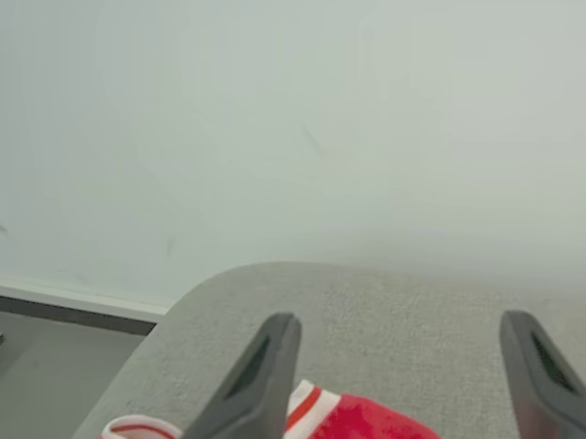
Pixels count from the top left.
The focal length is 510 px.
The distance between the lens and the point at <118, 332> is 87 cm.
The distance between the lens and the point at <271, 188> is 58 cm.
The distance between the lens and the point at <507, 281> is 53 cm.
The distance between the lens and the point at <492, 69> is 42 cm.
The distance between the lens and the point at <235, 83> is 53 cm.
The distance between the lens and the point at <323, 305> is 37 cm.
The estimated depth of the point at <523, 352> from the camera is 8 cm.
